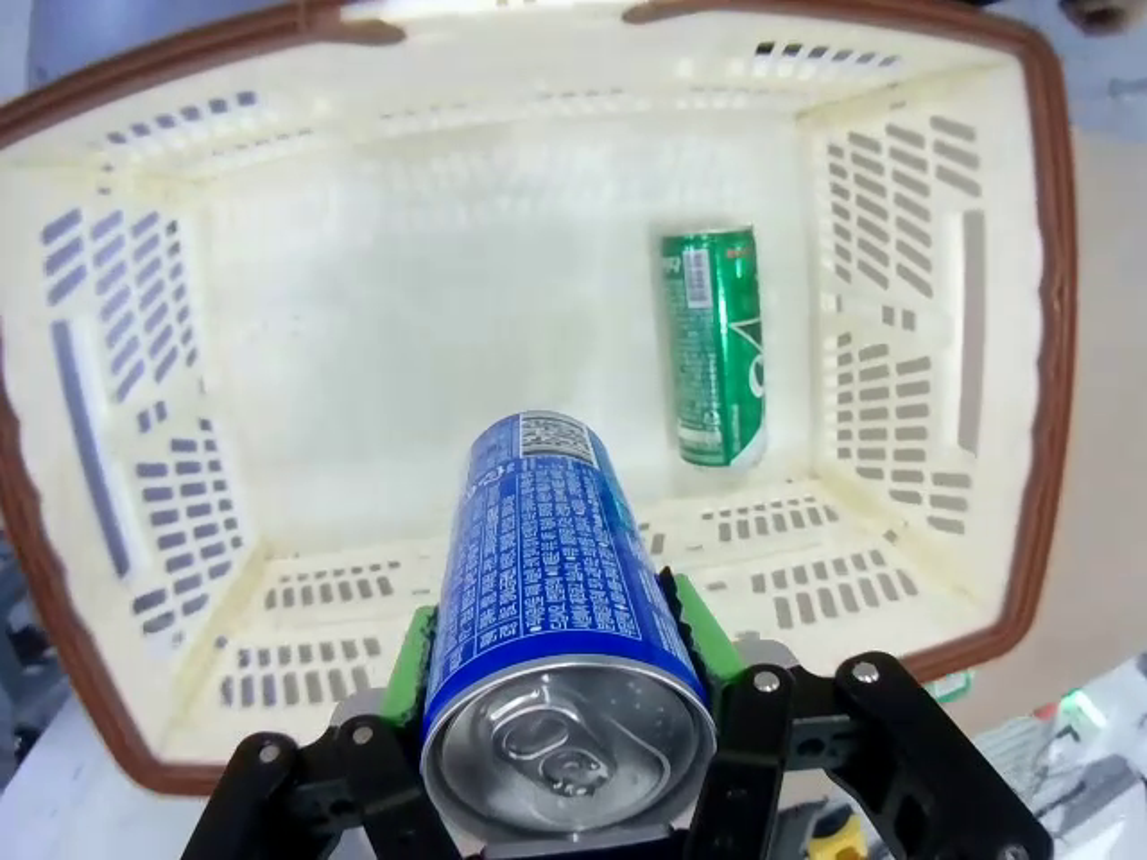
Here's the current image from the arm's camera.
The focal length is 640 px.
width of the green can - 4.9 cm
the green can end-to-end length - 12.4 cm
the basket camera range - 32.2 cm
